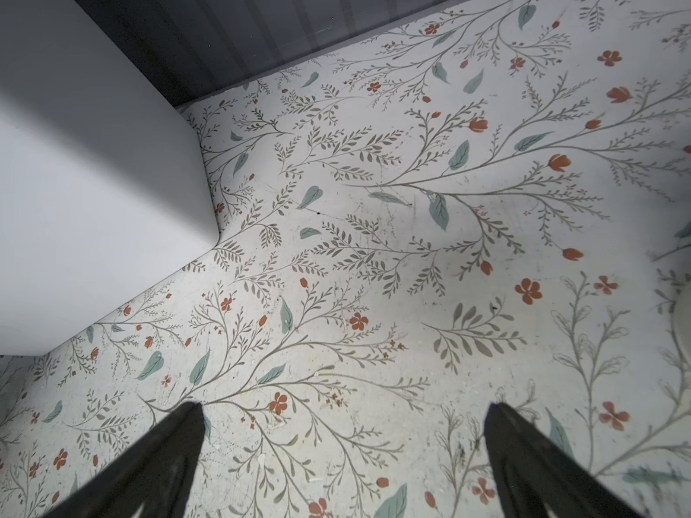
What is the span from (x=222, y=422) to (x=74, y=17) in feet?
1.17

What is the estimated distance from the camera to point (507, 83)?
273 millimetres

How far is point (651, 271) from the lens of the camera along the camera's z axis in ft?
0.62

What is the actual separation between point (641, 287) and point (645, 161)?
9.3cm

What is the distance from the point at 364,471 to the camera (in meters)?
0.20

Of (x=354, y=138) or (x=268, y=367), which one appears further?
(x=354, y=138)

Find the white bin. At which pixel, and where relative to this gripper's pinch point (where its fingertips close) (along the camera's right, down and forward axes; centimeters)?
(58, 201), offset (-20.2, -8.7, 10.9)

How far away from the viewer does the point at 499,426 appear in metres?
0.09

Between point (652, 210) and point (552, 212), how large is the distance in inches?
2.32

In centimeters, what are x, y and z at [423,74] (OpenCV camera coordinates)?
(8.3, -18.8, 31.0)

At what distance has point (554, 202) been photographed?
0.735 ft

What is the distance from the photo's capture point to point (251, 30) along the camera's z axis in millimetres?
389

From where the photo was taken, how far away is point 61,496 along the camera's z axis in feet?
0.90

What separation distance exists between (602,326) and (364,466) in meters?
0.18

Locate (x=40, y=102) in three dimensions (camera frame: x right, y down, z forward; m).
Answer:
(-0.188, -0.090, 0.175)

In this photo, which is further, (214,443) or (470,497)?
(214,443)

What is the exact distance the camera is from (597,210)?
0.696 feet

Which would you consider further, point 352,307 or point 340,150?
point 340,150
